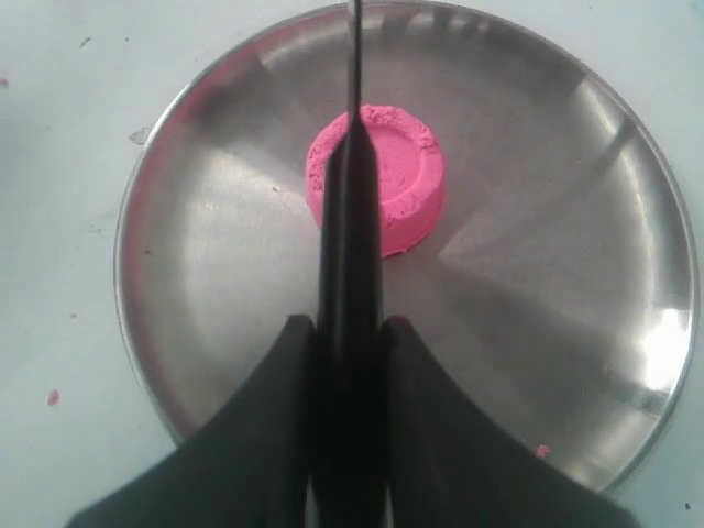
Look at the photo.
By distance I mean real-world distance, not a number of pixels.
the spot at (418, 146) / the spot at (308, 265) distance:
74 mm
the spot at (131, 202) / the spot at (396, 130) distance:
130 mm
the spot at (44, 212) / the spot at (243, 347) distance:
120 mm
the spot at (418, 146) z distance from camera:
238 mm
deeper of the spot at (396, 130) and the spot at (450, 130):
the spot at (450, 130)
camera range to the spot at (131, 202):
260 mm
